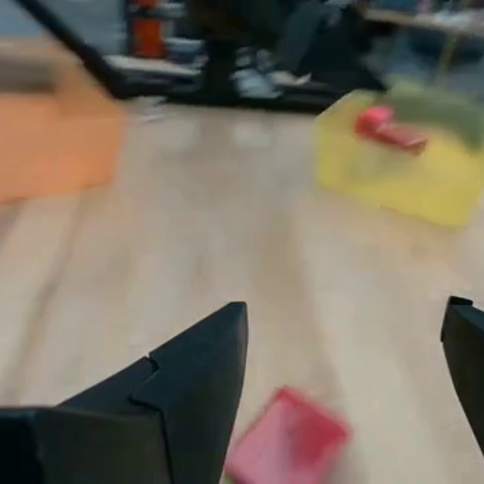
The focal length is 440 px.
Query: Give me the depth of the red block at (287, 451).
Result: 8.4 inches
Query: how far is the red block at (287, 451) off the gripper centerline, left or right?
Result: left by 0.7 inches
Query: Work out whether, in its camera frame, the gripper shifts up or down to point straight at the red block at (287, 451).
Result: down
